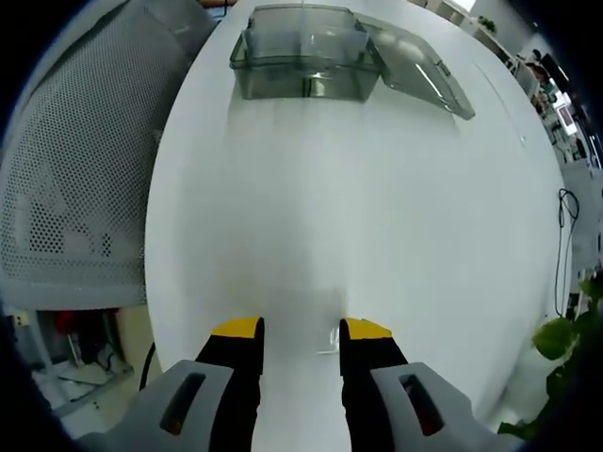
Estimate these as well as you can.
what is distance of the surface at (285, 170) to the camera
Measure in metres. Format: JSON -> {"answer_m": 0.134}
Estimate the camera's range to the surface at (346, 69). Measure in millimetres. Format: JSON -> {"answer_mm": 104}
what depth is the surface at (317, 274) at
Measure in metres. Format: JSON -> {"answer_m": 0.125}
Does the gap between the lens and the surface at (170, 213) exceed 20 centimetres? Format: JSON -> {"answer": false}
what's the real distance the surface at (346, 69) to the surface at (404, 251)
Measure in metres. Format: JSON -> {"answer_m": 0.138}
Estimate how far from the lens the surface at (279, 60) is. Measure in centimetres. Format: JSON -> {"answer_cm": 9.7}
